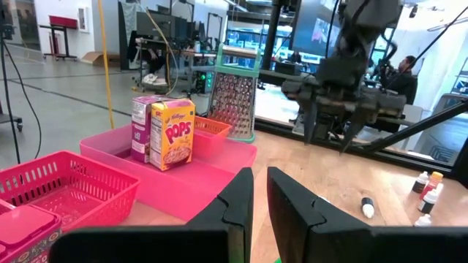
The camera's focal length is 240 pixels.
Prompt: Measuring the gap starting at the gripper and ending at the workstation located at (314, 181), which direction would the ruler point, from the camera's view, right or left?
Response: Right.

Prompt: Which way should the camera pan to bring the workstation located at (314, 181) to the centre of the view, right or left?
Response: Right.

